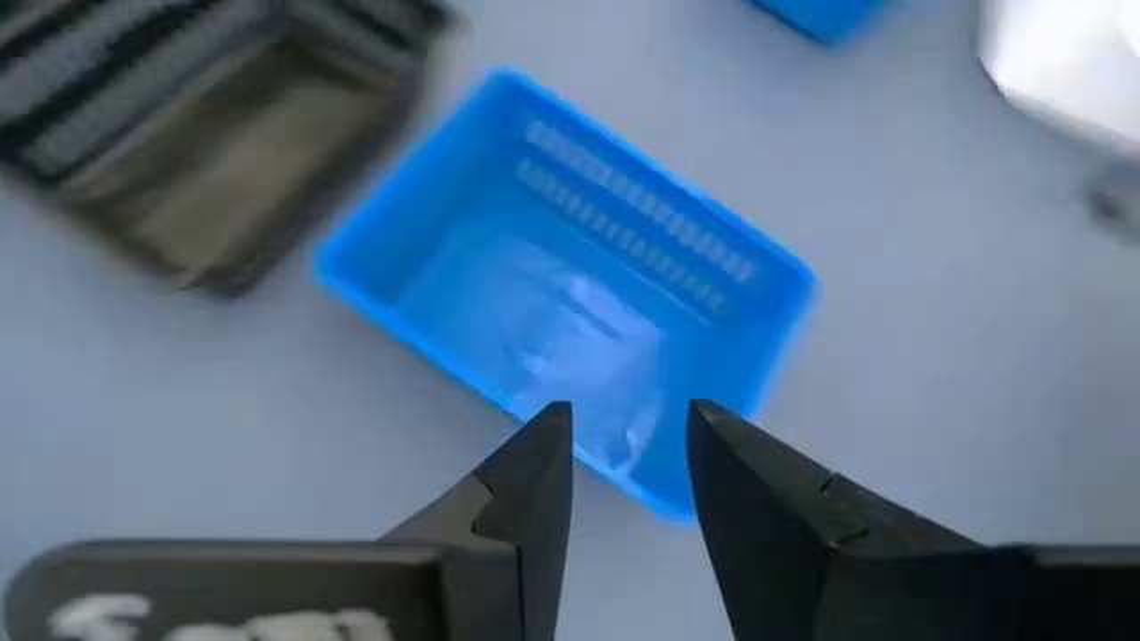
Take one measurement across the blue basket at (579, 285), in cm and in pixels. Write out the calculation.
Real span ~ 14.9 cm
Edges: (401, 166), (756, 403)
Apparent span = sqrt((756 - 401)**2 + (403 - 166)**2) = 427 px
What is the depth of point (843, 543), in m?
0.057
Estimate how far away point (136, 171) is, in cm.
24.5
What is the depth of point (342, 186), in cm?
26.3
